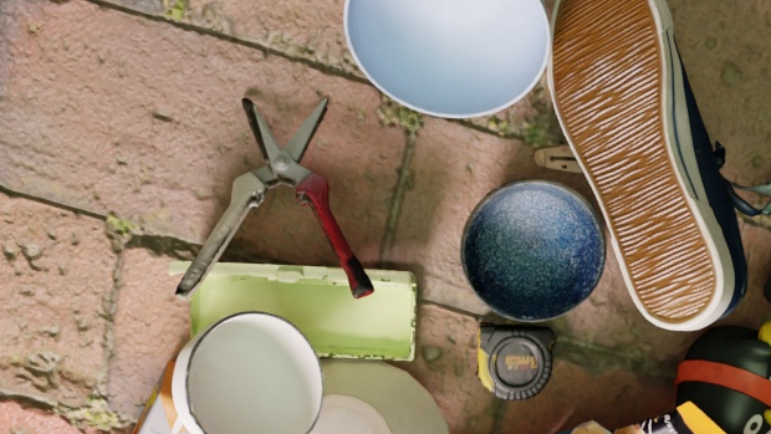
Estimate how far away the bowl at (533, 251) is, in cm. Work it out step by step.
Endpoints: (460, 251), (606, 251)
True span: about 11.7 cm
Span in pixels = 606 - 460 = 146 px
Focal length: about 1140 px
Depth = focal length * true span / span in pixels = 1140 * 11.7 / 146 = 91.4 cm
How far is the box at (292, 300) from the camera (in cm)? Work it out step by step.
Endpoints: (189, 303), (416, 316)
True span: about 18.3 cm
Span in pixels = sqrt((416 - 189)^2 + (316 - 303)^2) = 227 px
Depth = focal length * true span / span in pixels = 1140 * 18.3 / 227 = 91.9 cm
